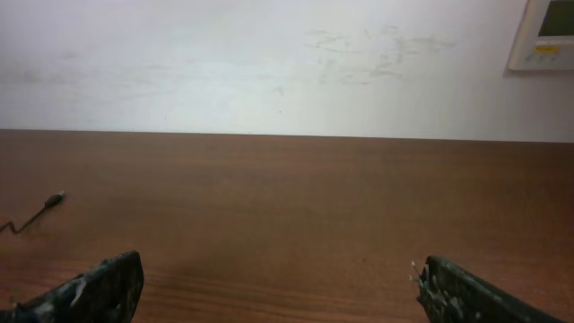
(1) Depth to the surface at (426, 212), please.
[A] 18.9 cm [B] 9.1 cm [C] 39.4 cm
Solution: [C] 39.4 cm
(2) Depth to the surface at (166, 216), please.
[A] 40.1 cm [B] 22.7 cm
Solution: [A] 40.1 cm
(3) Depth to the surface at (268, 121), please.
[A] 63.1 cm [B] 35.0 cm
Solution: [A] 63.1 cm
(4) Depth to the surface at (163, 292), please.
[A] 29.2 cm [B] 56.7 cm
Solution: [A] 29.2 cm
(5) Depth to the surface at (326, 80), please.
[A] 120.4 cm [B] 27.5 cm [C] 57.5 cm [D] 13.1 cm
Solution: [C] 57.5 cm
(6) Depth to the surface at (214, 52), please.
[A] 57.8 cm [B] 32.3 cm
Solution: [A] 57.8 cm
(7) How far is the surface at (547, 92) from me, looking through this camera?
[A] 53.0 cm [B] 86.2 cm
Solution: [A] 53.0 cm
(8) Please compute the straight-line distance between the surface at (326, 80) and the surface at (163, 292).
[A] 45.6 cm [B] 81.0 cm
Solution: [A] 45.6 cm
